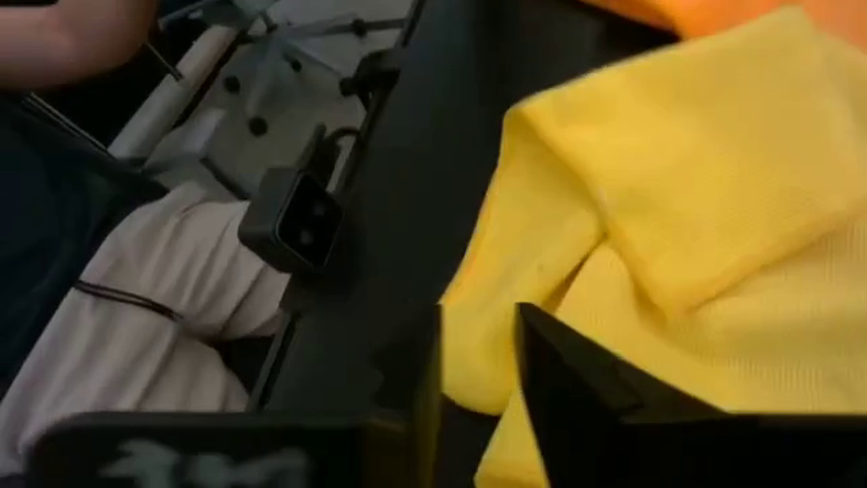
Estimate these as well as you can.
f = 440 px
Query: The cloth at [672, 228] would end up on which side, right or left, if the picture were turned through 360°?
Result: Right.
Query: Suppose a sheet of paper hides the photo's right half. Would most of the cloth at [672, 228] be hidden?
Result: Yes.
